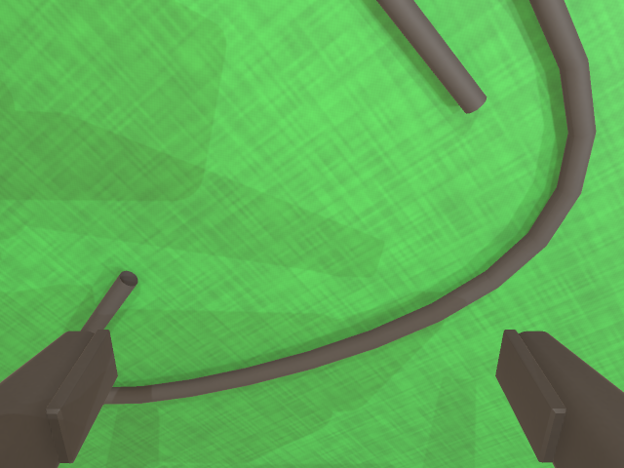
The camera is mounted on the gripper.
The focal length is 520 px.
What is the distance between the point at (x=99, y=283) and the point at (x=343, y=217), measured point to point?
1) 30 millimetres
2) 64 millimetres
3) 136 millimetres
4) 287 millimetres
2
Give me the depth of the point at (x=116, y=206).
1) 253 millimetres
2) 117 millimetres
2
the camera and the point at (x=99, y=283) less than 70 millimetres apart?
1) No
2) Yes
1
